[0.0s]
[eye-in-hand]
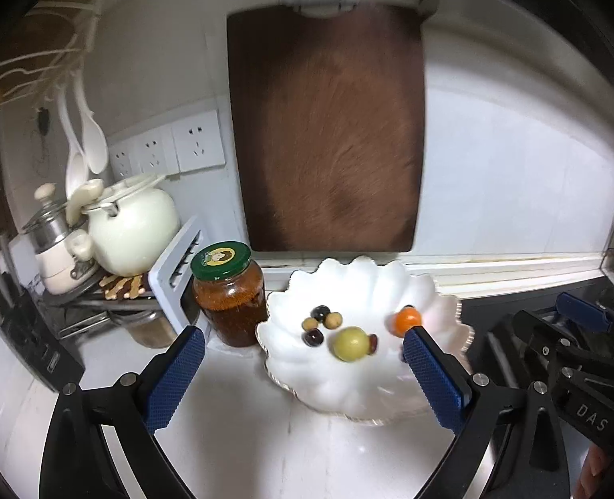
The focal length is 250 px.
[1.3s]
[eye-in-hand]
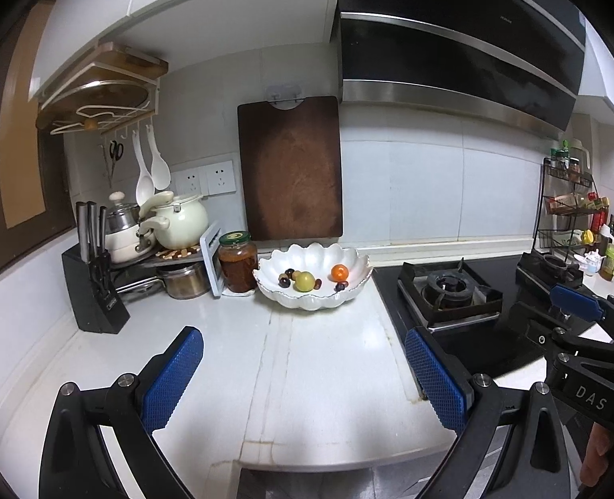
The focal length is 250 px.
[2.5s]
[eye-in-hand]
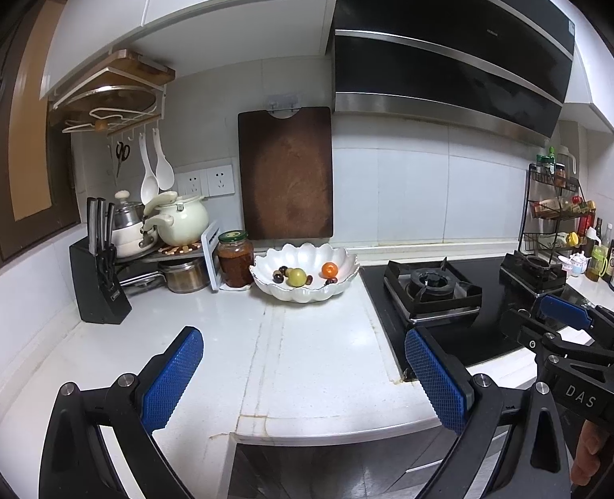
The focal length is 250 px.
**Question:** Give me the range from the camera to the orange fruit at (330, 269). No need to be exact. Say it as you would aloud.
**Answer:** Sixty-six centimetres.

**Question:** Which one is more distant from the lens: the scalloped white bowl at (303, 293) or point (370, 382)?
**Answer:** The scalloped white bowl at (303, 293).

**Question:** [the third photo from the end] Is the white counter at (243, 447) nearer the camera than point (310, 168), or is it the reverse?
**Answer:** The white counter at (243, 447).

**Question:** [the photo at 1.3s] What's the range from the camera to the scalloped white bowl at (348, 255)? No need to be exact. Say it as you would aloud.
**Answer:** Sixty-seven centimetres.

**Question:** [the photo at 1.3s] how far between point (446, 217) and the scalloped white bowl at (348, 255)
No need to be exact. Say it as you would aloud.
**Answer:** Thirty-six centimetres.

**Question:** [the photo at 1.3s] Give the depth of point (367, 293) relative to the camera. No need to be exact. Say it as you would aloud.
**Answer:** Fifty-eight centimetres.

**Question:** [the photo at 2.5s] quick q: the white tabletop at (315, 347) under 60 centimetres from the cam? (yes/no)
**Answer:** Yes.

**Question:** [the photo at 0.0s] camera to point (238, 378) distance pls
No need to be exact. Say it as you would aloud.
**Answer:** Thirty-one centimetres.

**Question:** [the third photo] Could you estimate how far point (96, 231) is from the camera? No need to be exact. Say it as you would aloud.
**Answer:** Forty-two centimetres.

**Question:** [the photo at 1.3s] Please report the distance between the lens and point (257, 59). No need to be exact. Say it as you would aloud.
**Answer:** Fifty-three centimetres.

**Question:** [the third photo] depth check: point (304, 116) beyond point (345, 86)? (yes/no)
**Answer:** Yes.

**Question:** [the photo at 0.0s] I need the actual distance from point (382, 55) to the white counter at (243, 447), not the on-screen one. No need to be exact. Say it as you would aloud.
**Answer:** Fifty-two centimetres.

